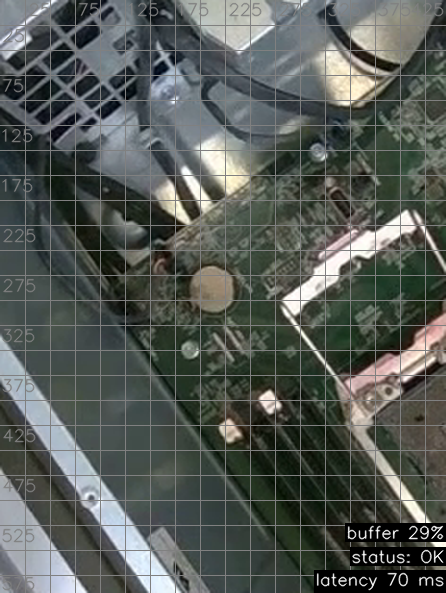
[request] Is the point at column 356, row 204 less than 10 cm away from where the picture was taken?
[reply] No
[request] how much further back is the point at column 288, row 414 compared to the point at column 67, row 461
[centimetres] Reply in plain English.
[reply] Around 13.1 cm, I think.
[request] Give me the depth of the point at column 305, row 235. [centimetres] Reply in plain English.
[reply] It's about 32.6 cm away.
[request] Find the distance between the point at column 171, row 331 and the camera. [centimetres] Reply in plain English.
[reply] Approximately 33.4 cm.
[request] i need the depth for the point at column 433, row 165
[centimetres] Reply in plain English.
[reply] Its depth is about 31.9 cm.
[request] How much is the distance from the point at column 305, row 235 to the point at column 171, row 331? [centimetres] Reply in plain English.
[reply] roughly 7.2 cm
